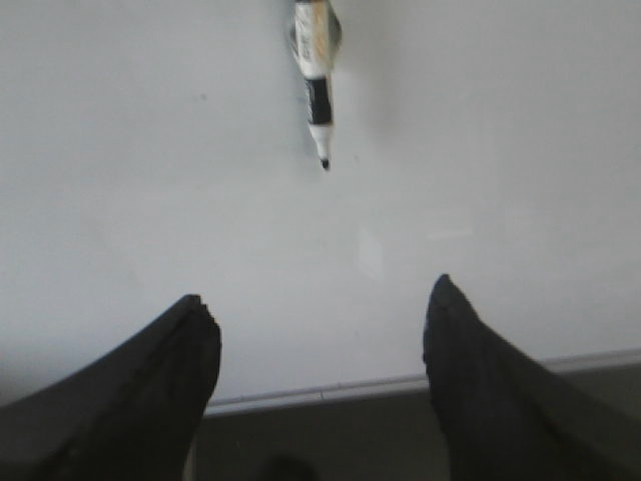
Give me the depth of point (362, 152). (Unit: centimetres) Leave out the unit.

31.5

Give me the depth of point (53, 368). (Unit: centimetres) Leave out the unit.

40.7

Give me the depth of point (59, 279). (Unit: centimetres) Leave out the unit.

36.0

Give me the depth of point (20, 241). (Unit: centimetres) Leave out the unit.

34.2

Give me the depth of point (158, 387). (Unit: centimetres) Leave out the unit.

8.8

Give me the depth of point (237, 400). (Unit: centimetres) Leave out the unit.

43.6

